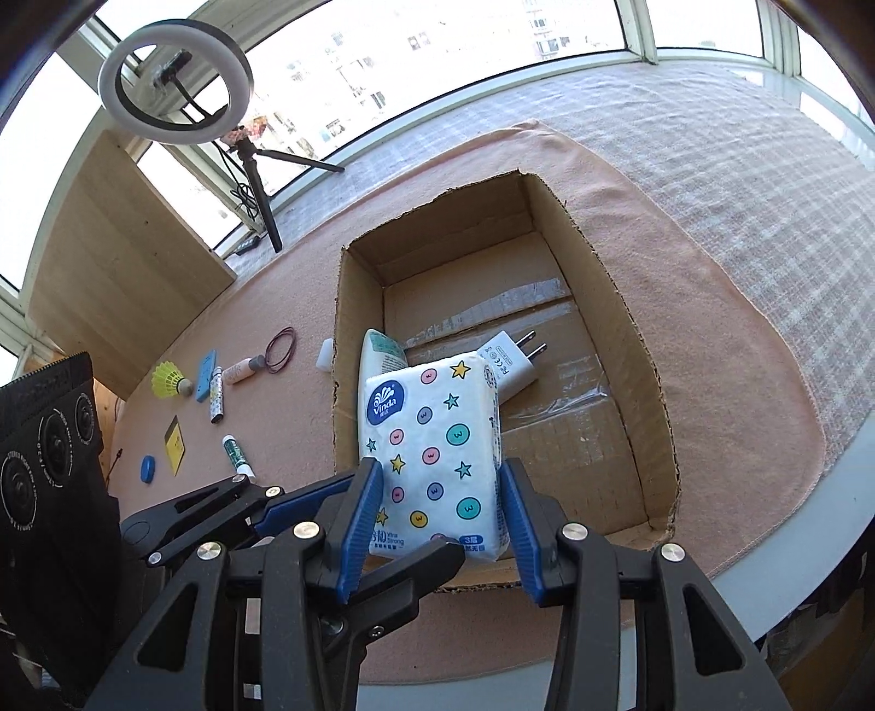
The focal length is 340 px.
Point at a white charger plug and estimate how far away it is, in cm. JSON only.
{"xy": [509, 361], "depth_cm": 20.2}
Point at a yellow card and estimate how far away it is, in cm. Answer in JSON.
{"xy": [175, 444], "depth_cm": 38.2}
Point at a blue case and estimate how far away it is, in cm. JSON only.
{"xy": [206, 376], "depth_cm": 39.2}
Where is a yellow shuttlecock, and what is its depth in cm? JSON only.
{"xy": [170, 380], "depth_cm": 39.5}
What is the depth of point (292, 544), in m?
0.07
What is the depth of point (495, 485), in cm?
10.7
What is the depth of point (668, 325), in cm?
19.3
